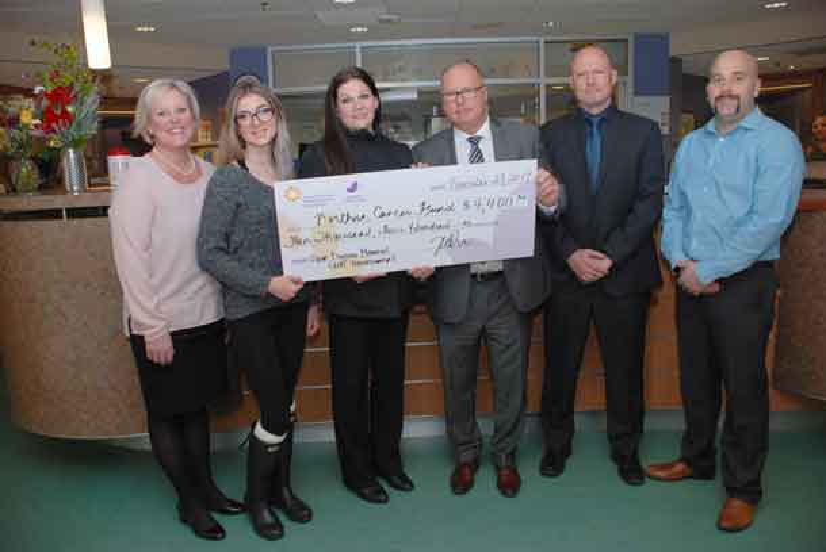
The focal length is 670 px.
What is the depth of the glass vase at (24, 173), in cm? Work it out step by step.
Endpoints: (24, 157), (24, 192)
Physical size ≈ 17.1 cm
Size in pixels = 192 - 157 = 35 px
Depth = focal length · physical size / size in pixels = 670 · 17.1 / 35 = 327.3 cm
